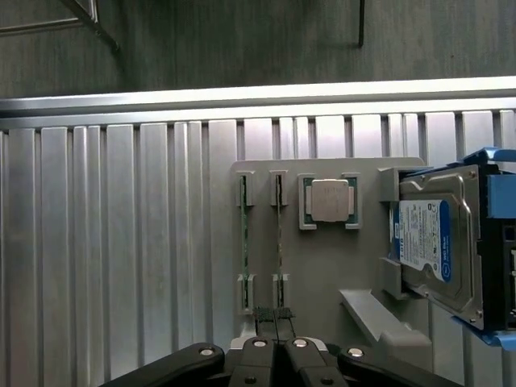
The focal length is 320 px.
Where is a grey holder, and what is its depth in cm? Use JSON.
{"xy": [323, 266], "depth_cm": 34.0}
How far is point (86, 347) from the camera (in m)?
0.361
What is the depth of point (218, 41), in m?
1.224
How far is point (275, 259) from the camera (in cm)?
34.3
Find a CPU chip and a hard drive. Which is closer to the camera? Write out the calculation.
CPU chip: pixel (330, 201), depth ≈ 32.7 cm
Hard drive: pixel (431, 242), depth ≈ 24.4 cm
Depths: 24.4 < 32.7
Closer to the camera: hard drive
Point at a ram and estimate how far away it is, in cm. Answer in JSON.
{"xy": [279, 238], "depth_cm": 33.7}
